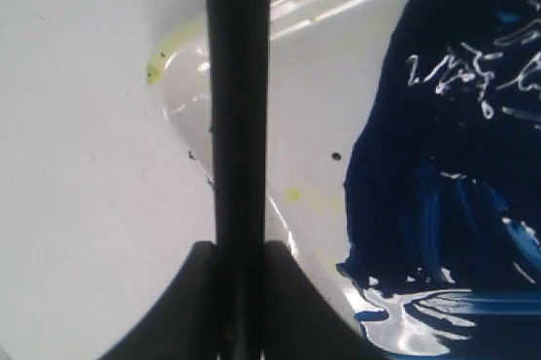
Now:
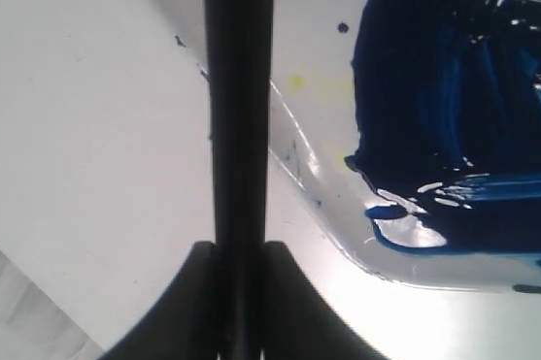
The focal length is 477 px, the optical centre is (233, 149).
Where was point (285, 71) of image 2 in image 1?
[284, 185]
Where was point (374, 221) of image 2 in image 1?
[362, 324]
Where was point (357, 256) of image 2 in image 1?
hidden
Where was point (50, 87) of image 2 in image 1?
[62, 178]
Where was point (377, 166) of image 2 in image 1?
[366, 273]
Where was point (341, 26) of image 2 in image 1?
[334, 155]
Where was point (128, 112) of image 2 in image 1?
[135, 206]
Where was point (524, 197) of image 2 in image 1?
[501, 314]
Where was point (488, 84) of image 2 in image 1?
[463, 215]
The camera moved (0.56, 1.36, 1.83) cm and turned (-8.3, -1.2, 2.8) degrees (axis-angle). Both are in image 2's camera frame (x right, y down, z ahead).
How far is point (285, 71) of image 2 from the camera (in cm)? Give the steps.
Same point in image 1: (284, 185)
Lens distortion: small
With the camera's turn undone = (284, 185) rotated by (8.3, 1.2, -2.8) degrees = (294, 113)
Parallax in y = 113 - 71 = 42 px
Pixels from centre = 113 - 149 = -36 px
Depth = (focal length * move down - pixels from centre * move ahead) / parallax = (477 * 1.36 - (-36) * 1.83) / 42 = (648.72 - (-65.88)) / 42 = 714.6 / 42 = 17.0 cm
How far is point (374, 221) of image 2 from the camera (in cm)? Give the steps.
Same point in image 1: (362, 324)
Lens distortion: small
With the camera's turn undone = (362, 324) rotated by (8.3, 1.2, -2.8) degrees = (374, 243)
Parallax in y = 243 - 221 = 22 px
Pixels from centre = 243 - 149 = 94 px
Depth = (focal length * move down - pixels from centre * move ahead) / parallax = (477 * 1.36 - 94 * 1.83) / 22 = (648.72 - 172.02) / 22 = 476.7 / 22 = 21.7 cm
